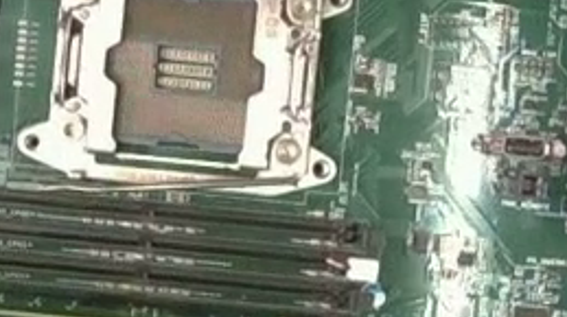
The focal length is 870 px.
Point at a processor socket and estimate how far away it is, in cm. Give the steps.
Pixel: (187, 51)
Opposite edges: (56, 58), (313, 81)
Apparent size = sqrt((313 - 56)^2 + (81 - 58)^2) = 258 px
Physical size: about 8.3 cm
Depth = focal length * physical size / apparent size = 870 * 8.3 / 258 = 28.0 cm
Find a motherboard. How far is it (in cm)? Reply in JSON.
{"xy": [114, 99], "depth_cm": 27.5}
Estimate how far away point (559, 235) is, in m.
0.282
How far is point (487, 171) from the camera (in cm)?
28.2
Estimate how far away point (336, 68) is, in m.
0.281
